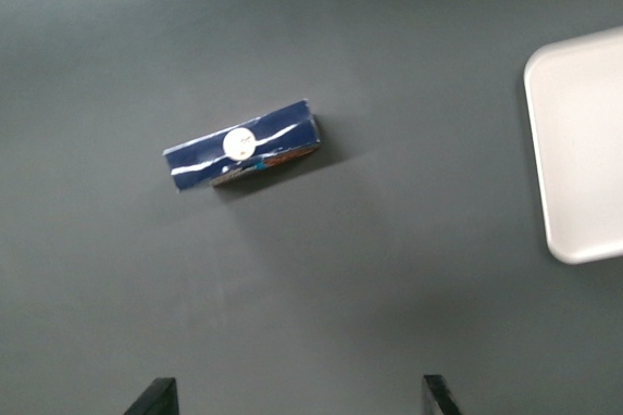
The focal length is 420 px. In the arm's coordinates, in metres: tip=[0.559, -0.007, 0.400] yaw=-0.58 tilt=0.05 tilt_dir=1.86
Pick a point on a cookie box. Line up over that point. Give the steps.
Cookie box: at (243, 147)
Where the gripper would land: (328, 241)
Gap right in the image ≈ -0.076 m
Gap up in the image ≈ 0.111 m
Image right, in the arm's axes = (cos(yaw), sin(yaw)) = (cos(-0.58), sin(-0.58)) = (0.836, -0.548)
Image up, in the arm's axes = (-sin(yaw), cos(yaw)) = (0.548, 0.836)
Move = gap right × image right + gap up × image up = -0.076 × (0.836, -0.548) + 0.111 × (0.548, 0.836) = (-0.003, 0.134) m
New position = tip + move = (0.559, -0.007) + (-0.003, 0.134) = (0.556, 0.127) m
Distance to move = √((-0.003)² + 0.134²) = 0.134 m
Lined up before moving (within 0.02 m)? 0.134 ≥ 0.02, so no
